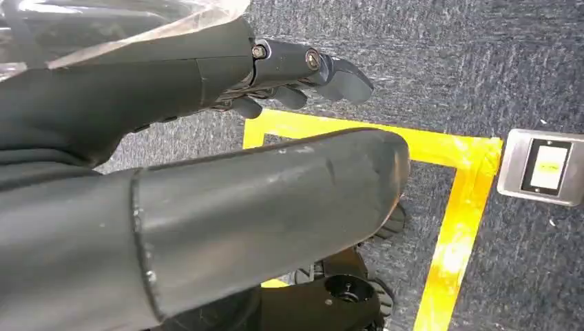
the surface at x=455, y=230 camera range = 56.8 cm
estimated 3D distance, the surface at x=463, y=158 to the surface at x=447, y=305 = 29.8 cm
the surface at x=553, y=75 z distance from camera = 48.1 cm
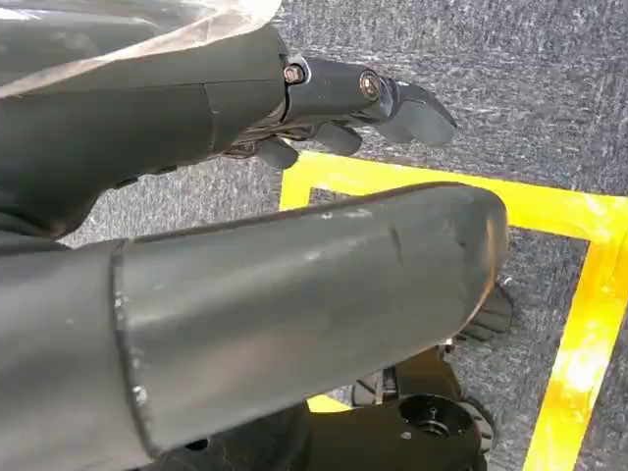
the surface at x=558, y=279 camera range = 54.1 cm
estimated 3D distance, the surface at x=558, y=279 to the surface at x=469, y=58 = 32.9 cm
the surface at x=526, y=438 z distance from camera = 58.4 cm
